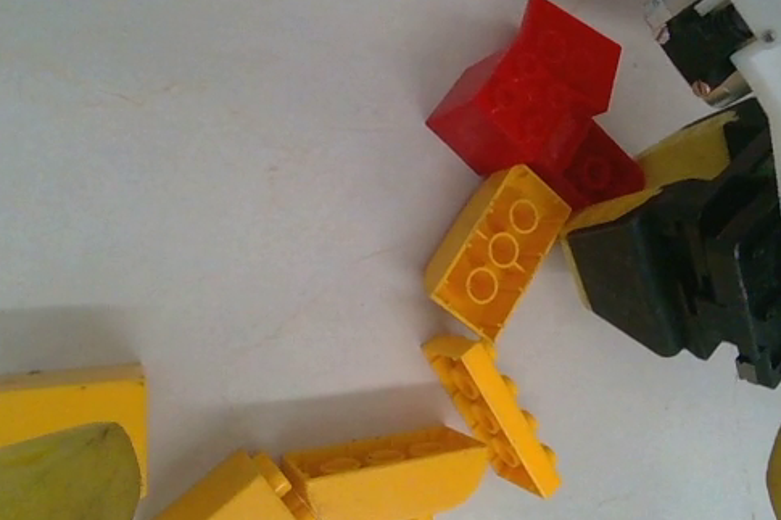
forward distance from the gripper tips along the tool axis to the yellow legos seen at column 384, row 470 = 2.9 in.
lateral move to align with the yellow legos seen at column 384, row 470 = Left by 0.8 in.
